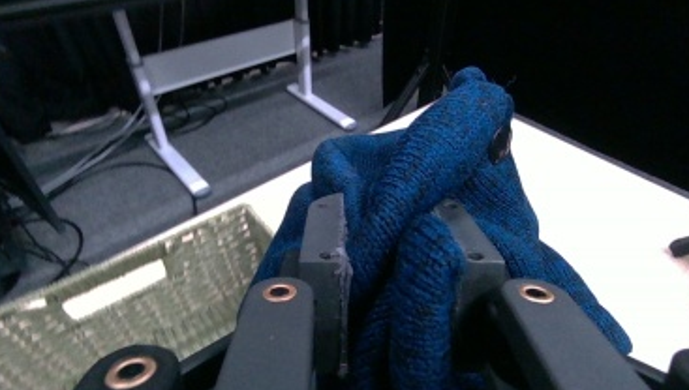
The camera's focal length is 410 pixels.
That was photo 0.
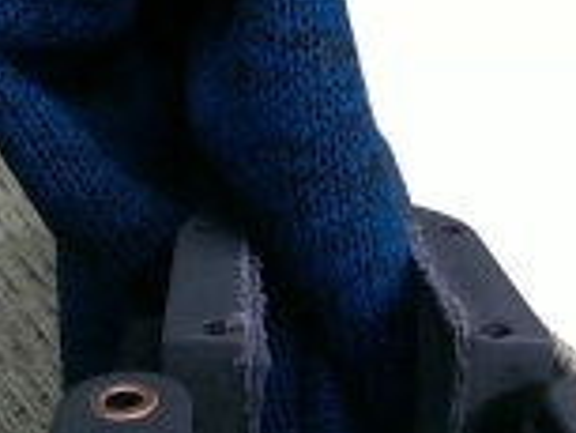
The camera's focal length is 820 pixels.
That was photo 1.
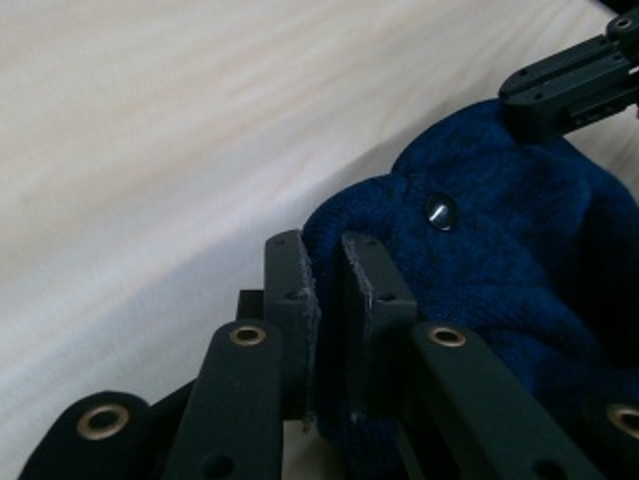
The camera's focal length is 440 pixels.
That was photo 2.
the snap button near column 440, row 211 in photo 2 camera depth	5.2 in
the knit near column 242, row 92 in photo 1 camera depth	3.6 in
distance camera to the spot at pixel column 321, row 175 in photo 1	3.6 in
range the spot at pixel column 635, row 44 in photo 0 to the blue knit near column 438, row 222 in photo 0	59.3 in
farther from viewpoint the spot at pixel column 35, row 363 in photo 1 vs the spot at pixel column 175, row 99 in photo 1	the spot at pixel column 35, row 363 in photo 1
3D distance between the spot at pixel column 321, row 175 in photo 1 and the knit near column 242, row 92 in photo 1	0.5 in
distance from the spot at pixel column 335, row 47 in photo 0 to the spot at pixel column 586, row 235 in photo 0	88.2 in
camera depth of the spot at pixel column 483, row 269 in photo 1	3.6 in
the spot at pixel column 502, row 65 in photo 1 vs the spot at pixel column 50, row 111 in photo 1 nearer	the spot at pixel column 50, row 111 in photo 1
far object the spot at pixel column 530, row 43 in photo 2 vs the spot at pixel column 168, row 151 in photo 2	the spot at pixel column 530, row 43 in photo 2
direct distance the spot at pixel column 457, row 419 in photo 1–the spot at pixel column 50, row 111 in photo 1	2.4 in
